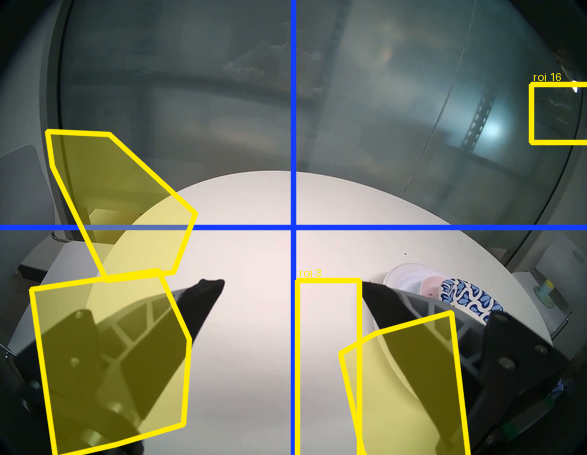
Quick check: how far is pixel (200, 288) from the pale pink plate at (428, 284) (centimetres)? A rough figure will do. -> I'd say 36 cm.
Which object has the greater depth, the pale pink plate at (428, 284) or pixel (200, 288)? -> The pale pink plate at (428, 284) is the farther one.
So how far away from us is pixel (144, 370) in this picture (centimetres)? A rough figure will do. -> Roughly 6 cm from the viewpoint.
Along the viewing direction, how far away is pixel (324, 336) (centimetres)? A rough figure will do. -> Close to 27 cm.
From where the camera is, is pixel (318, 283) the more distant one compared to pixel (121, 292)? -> Yes.
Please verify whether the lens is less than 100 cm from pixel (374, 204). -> Yes.
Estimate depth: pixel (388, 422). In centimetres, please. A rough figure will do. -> 19 cm from the camera.
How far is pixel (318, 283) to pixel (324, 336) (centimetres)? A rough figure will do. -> I get 9 cm.
